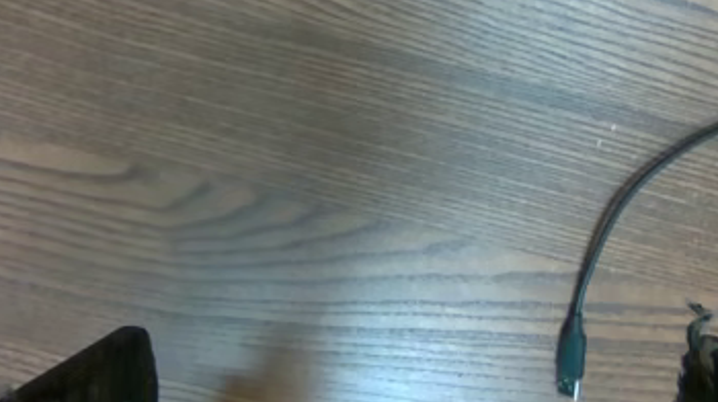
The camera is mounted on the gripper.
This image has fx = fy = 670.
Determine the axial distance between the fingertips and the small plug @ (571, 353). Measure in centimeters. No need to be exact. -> 21 centimeters.
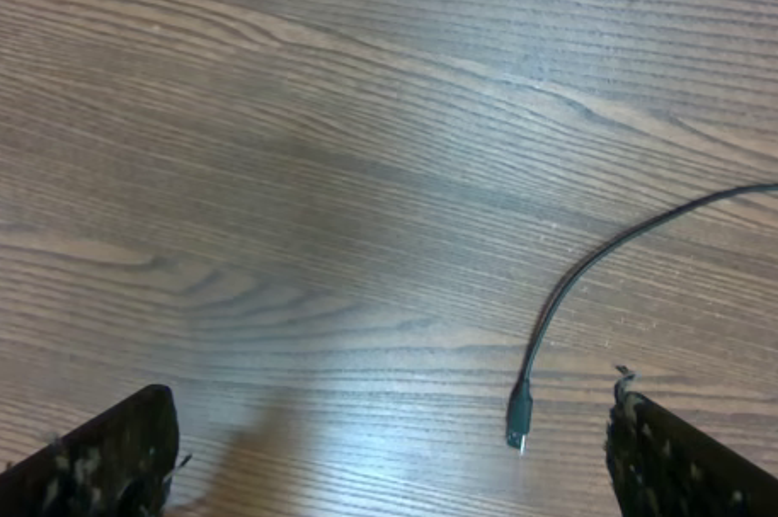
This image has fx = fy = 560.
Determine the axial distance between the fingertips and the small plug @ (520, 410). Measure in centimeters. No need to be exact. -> 21 centimeters.
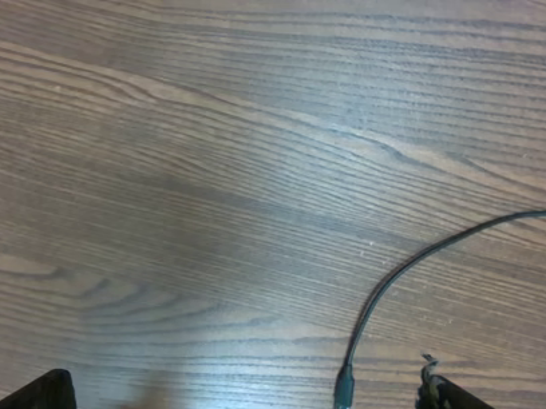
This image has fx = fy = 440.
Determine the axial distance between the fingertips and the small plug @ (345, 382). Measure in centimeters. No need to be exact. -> 21 centimeters.
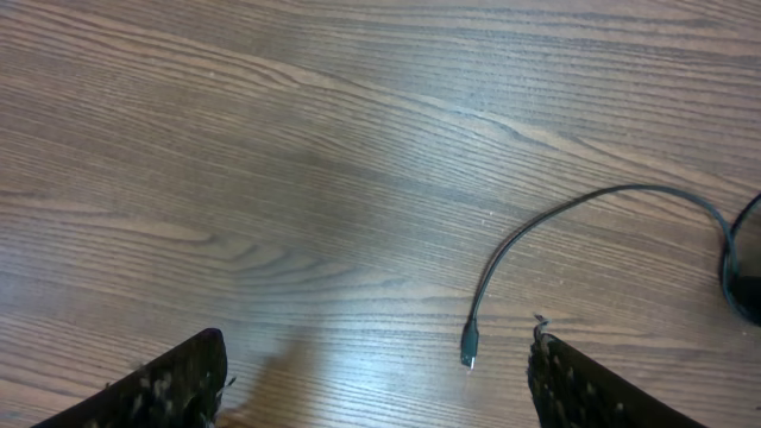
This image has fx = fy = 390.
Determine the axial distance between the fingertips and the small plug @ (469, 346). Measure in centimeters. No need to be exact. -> 21 centimeters.
